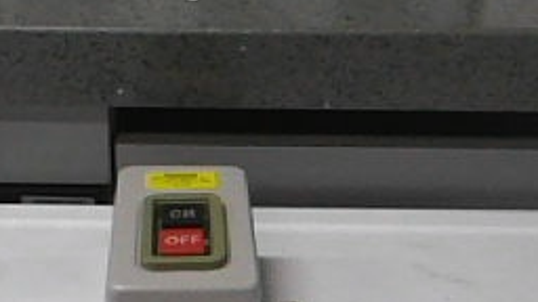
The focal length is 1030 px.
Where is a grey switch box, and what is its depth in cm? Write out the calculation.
Location: (185, 277)
Opposite edges: (106, 279), (263, 279)
Size in pixels = 263 - 106 = 157 px
True size ≈ 5.7 cm
Depth = focal length × true size / size in pixels = 1030 × 5.7 / 157 = 37.4 cm
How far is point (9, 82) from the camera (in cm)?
49.1
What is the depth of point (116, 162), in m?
0.523
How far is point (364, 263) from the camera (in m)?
0.476
